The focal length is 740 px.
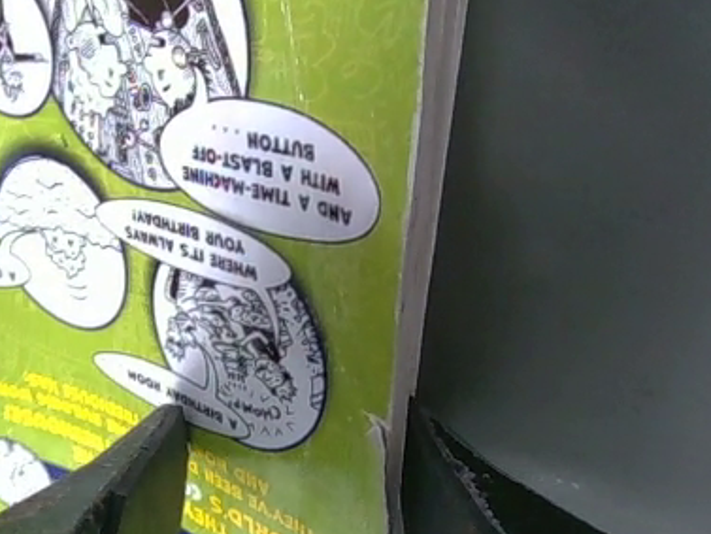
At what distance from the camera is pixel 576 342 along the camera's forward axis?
0.124 meters

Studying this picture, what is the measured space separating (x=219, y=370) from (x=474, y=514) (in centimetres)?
5.7

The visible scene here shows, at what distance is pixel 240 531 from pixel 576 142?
0.307 ft

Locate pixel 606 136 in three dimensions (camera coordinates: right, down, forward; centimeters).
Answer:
(3.6, -1.9, 11.1)

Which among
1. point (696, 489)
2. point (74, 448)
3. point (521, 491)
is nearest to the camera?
point (521, 491)

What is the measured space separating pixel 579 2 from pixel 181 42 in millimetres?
57

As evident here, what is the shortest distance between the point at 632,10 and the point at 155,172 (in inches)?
2.98

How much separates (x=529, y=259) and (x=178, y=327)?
0.205 feet

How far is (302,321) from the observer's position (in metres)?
0.117

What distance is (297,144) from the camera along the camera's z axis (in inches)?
4.20

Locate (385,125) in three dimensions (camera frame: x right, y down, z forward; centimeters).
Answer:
(0.4, -1.8, 9.9)

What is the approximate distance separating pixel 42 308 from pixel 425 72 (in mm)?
100

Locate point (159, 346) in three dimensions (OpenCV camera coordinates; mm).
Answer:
(-37, 15, 137)

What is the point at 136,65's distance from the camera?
117 millimetres

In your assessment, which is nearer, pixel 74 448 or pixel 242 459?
pixel 242 459

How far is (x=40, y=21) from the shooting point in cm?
12.5

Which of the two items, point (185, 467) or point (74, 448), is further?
point (74, 448)

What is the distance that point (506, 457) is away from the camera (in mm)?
139

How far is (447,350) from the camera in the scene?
0.137m

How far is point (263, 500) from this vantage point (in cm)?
13.5

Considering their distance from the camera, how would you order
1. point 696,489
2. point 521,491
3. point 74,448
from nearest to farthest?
point 521,491 < point 696,489 < point 74,448

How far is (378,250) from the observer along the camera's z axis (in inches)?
4.14

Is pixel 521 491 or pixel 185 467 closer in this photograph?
pixel 521 491
